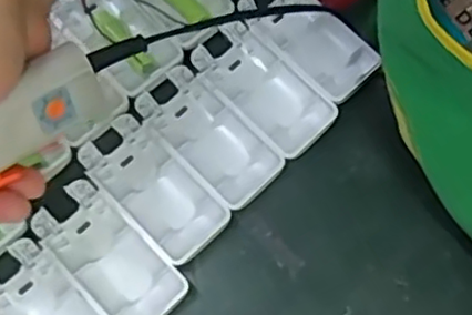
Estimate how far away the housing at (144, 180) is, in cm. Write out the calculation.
Edges: (104, 133), (210, 242)
True size ≈ 9.1 cm
Size in pixels = sqrt((210 - 104)^2 + (242 - 133)^2) = 152 px
Focal length ≈ 710 px
Distance from the camera = focal length * true size / size in pixels = 710 * 9.1 / 152 = 42.5 cm
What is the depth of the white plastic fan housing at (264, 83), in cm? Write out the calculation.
Edges: (200, 46), (306, 150)
True size ≈ 9.3 cm
Size in pixels = sqrt((306 - 200)^2 + (150 - 46)^2) = 148 px
Distance from the camera = focal length * true size / size in pixels = 710 * 9.3 / 148 = 44.6 cm
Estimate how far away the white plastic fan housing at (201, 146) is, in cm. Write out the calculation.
Edges: (168, 73), (271, 181)
True size ≈ 9.1 cm
Size in pixels = sqrt((271 - 168)^2 + (181 - 73)^2) = 149 px
Distance from the camera = focal length * true size / size in pixels = 710 * 9.1 / 149 = 43.4 cm
